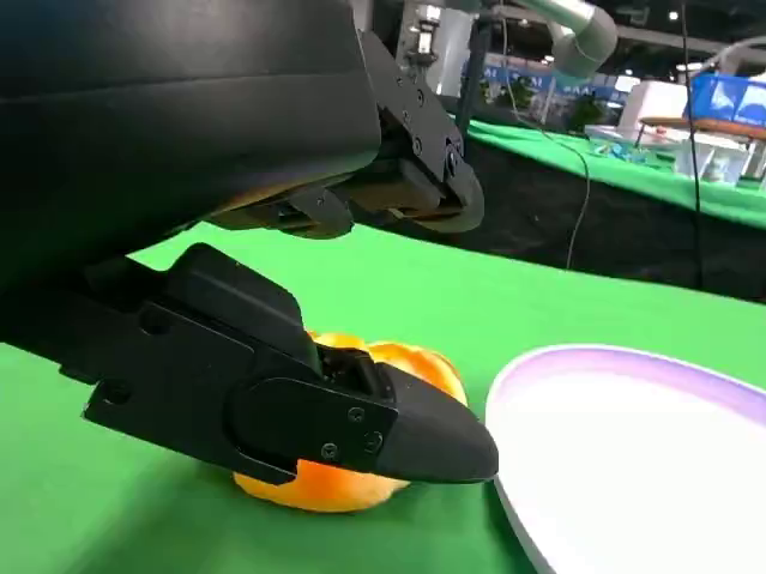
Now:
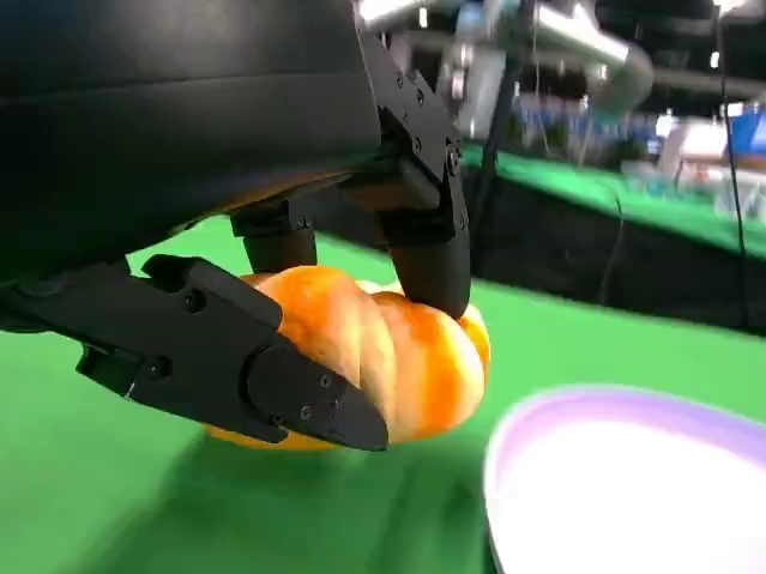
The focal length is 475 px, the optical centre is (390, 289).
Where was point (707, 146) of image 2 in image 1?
[668, 108]
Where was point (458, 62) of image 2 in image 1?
[424, 20]
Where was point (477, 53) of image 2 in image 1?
[444, 12]
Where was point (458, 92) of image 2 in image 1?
[425, 49]
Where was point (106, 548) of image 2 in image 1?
[153, 512]
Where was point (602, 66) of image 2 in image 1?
[567, 28]
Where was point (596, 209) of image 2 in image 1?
[564, 172]
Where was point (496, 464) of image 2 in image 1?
[498, 419]
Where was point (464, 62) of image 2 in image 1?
[430, 20]
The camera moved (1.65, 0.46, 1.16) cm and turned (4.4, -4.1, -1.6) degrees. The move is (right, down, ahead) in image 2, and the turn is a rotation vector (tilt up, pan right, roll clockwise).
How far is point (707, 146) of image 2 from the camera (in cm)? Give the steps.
Match in image 1: (668, 108)
Lens distortion: small
With the camera's turn undone = (668, 108) rotated by (-4.4, 4.1, 1.6) degrees = (712, 150)
Parallax in x = 712 − 707 = 5 px, too small to triangulate
Depth ≈ 173.4 cm
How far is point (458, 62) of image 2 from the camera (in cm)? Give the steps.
Match in image 1: (424, 20)
Lens distortion: small
With the camera's turn undone = (424, 20) rotated by (-4.4, 4.1, 1.6) degrees = (463, 66)
Parallax in x = 463 − 458 = 5 px, too small to triangulate
Depth ≈ 138.7 cm
